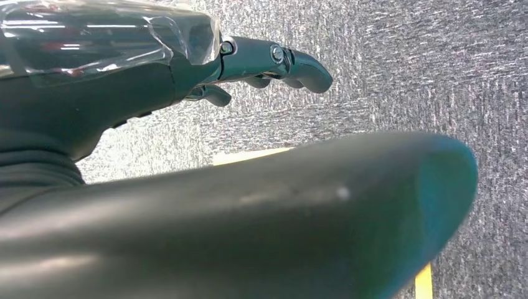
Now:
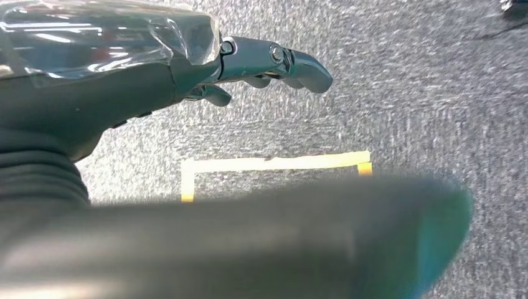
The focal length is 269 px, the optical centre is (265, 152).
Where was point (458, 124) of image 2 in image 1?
[516, 94]
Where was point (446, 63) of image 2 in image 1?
[498, 26]
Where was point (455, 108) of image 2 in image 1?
[511, 76]
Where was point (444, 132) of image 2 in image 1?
[499, 105]
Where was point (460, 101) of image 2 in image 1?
[517, 68]
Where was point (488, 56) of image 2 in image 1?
out of view
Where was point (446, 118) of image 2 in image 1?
[499, 89]
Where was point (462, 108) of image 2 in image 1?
[520, 76]
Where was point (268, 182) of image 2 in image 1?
hidden
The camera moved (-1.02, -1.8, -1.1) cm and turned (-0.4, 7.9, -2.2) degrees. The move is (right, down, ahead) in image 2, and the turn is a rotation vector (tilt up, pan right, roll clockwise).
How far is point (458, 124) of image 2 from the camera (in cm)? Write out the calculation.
Same point in image 1: (516, 94)
Lens distortion: small
Without the rotation = (516, 94) rotated by (0.4, -7.9, 2.2) degrees = (456, 106)
Disparity in y = 106 - 124 = -18 px
Pixels from centre = 106 - 152 = -46 px
Depth = (focal length * move down - pixels from centre * move ahead) / disparity = (269 * (-1.8) - (-46) * (-1.1)) / (-18) = (-484.2 - 50.6) / (-18) = -534.8 / (-18) = 29.7 cm
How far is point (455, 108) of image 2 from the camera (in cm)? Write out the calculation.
Same point in image 1: (511, 76)
Lens distortion: small
Without the rotation = (511, 76) rotated by (0.4, -7.9, 2.2) degrees = (453, 90)
Disparity in y = 90 - 108 = -18 px
Pixels from centre = 90 - 152 = -62 px
Depth = (focal length * move down - pixels from centre * move ahead) / disparity = (269 * (-1.8) - (-62) * (-1.1)) / (-18) = (-484.2 - 68.2) / (-18) = -552.4 / (-18) = 30.7 cm
